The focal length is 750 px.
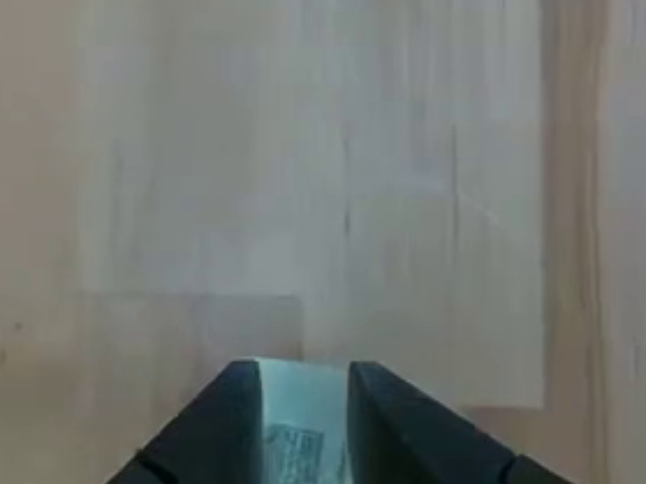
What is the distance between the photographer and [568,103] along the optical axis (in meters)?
0.14

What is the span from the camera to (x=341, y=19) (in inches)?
5.74

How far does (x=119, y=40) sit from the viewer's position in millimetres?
147

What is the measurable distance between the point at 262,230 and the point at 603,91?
6.7 cm

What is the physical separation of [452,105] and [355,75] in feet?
0.06

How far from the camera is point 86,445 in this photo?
139mm

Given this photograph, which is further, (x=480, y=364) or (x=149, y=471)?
(x=480, y=364)

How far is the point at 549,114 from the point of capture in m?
0.14

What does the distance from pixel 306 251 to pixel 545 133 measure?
0.159 feet

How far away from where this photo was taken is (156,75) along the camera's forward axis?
0.15 meters

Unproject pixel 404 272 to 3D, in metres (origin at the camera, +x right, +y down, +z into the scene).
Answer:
(0.014, 0.006, 0.141)

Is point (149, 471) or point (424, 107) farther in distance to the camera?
point (424, 107)

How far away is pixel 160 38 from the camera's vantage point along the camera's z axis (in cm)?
14.6

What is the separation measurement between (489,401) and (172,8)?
9.5 cm

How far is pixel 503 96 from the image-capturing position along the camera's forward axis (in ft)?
0.47

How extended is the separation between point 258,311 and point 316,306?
1.1 cm

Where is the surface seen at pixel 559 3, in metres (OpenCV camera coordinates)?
(0.043, -0.044, 0.145)

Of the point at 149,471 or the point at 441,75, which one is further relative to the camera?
the point at 441,75

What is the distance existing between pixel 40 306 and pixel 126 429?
0.03 metres

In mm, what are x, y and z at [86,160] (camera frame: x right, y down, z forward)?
(-46, -16, 144)

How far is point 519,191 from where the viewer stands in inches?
5.58
